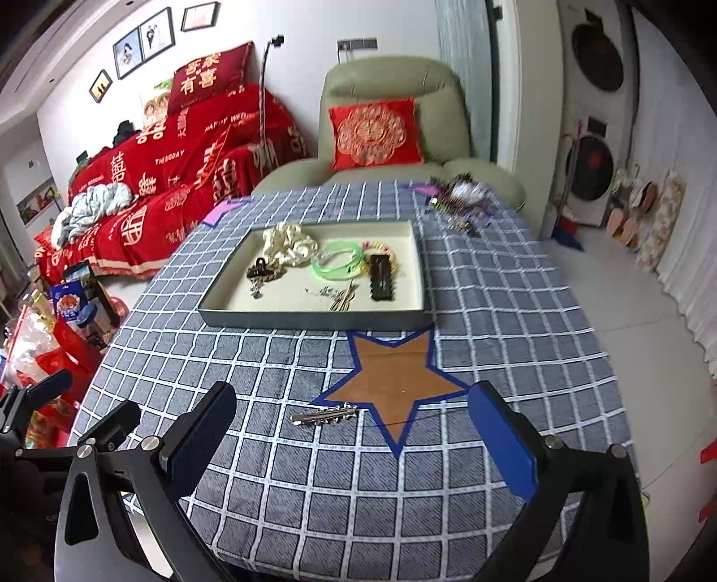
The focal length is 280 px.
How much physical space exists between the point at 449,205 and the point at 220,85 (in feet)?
5.75

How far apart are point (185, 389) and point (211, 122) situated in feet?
5.92

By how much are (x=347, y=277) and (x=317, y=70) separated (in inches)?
71.54

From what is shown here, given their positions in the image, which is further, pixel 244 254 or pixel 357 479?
pixel 244 254

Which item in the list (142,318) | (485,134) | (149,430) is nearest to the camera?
(149,430)

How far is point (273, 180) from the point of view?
94.5 centimetres

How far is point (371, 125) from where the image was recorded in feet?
3.46

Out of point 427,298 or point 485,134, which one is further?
point 485,134

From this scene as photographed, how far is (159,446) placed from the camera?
61 mm

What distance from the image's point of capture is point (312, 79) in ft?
4.52

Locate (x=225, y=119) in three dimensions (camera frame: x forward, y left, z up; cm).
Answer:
(132.7, 80.4, 118.9)

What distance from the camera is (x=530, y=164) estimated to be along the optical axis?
1025 millimetres

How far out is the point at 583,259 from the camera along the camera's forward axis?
1228 mm

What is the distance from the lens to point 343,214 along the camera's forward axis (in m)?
0.55

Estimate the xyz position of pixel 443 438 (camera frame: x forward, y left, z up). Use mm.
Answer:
(224, -86, -123)

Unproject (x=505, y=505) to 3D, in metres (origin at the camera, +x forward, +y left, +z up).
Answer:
(0.166, -0.135, -0.175)

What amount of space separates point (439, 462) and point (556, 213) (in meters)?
1.71

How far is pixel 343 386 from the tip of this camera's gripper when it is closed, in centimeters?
15.6

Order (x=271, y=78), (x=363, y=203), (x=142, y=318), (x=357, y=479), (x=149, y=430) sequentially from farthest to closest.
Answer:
(x=271, y=78)
(x=363, y=203)
(x=142, y=318)
(x=149, y=430)
(x=357, y=479)

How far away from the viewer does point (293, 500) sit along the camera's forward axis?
0.641 ft

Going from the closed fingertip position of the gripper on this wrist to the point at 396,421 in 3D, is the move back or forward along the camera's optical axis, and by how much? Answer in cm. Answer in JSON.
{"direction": "forward", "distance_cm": 11.4}

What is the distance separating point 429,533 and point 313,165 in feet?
4.07

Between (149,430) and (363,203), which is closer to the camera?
(149,430)

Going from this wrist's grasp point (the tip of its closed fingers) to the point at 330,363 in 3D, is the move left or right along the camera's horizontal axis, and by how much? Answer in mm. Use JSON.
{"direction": "left", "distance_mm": 24}

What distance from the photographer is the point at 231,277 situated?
415mm

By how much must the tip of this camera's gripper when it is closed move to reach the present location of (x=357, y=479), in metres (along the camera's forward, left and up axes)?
(0.078, -0.005, -0.116)

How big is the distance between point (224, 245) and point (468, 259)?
46.9 centimetres
